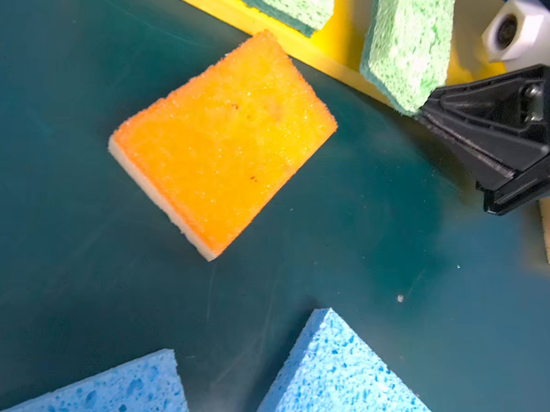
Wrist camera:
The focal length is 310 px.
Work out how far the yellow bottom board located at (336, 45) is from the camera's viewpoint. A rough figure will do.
24 cm
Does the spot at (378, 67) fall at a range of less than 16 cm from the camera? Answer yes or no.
no
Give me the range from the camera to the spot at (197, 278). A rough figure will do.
15 cm
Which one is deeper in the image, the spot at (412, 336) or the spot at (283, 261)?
the spot at (412, 336)
